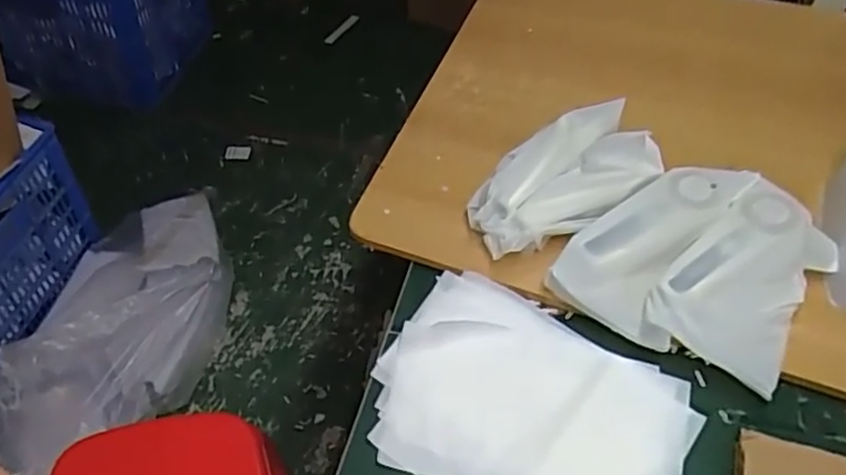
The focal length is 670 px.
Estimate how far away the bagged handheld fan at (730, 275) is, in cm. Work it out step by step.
Edge pixels: (803, 206), (701, 358)
True size: about 17.2 cm
Size in pixels = sqrt((803 - 701)^2 + (358 - 206)^2) = 183 px
Distance from the camera = focal length * true size / size in pixels = 670 * 17.2 / 183 = 63.0 cm
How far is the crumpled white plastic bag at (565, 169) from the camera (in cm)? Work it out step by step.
Edge pixels: (484, 244), (648, 131)
True size: about 21.0 cm
Size in pixels = sqrt((648 - 484)^2 + (244 - 131)^2) = 199 px
Distance from the camera = focal length * true size / size in pixels = 670 * 21.0 / 199 = 70.7 cm
